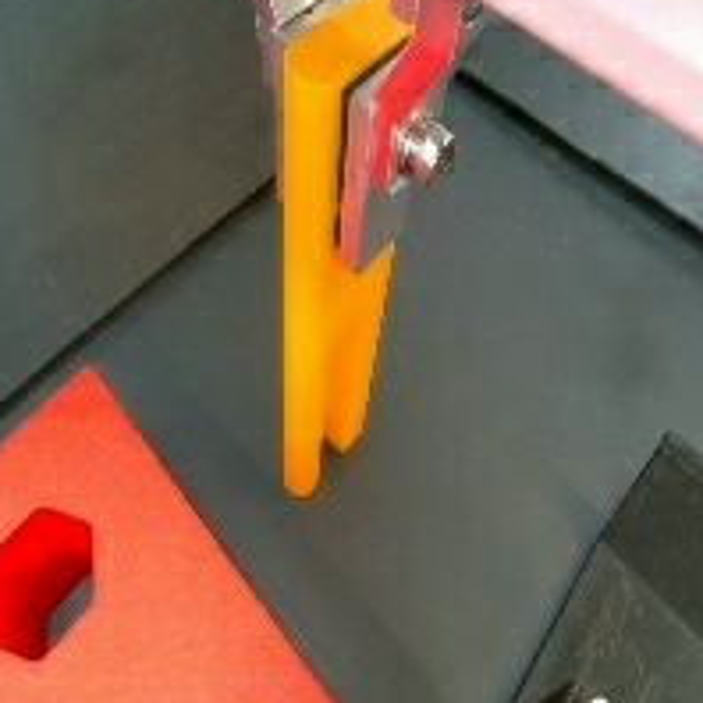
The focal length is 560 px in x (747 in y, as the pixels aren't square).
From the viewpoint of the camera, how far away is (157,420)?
243mm

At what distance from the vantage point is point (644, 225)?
312mm

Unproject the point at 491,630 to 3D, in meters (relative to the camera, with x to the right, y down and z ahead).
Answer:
(0.052, 0.078, 0.215)

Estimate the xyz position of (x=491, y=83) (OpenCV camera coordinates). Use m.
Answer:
(0.085, -0.123, 0.343)

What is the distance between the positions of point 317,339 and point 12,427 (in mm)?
159

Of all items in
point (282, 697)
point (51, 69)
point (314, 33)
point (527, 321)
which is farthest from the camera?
point (527, 321)

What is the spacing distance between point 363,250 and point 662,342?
0.204 metres

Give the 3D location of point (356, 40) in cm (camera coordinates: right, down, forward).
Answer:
(0.1, -5.2, 12.2)

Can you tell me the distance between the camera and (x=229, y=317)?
0.270 metres

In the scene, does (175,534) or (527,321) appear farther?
(527,321)

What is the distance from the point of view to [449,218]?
1.007 feet

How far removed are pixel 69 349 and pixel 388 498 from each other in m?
0.158

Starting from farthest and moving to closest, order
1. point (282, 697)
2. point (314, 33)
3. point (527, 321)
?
point (527, 321), point (282, 697), point (314, 33)

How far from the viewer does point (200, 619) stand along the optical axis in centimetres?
16.1

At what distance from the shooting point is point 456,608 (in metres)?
0.218

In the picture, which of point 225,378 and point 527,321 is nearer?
point 225,378

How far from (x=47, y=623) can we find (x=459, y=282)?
0.215m

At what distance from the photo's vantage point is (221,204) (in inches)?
11.28

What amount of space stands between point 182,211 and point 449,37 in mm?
202

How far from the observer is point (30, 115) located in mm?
231

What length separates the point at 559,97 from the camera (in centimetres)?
32.7

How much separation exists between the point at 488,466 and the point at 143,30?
22.1 centimetres

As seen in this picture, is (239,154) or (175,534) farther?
(239,154)
